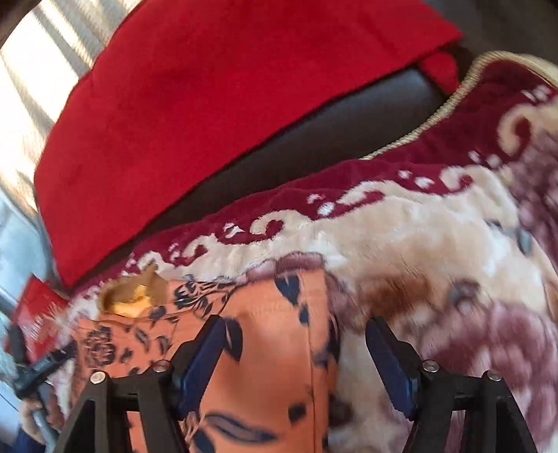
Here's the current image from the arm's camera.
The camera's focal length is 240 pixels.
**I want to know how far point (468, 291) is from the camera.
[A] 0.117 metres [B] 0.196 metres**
A

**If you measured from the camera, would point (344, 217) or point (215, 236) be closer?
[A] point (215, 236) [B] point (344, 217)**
B

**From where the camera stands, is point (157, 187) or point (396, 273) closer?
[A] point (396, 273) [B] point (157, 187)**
A

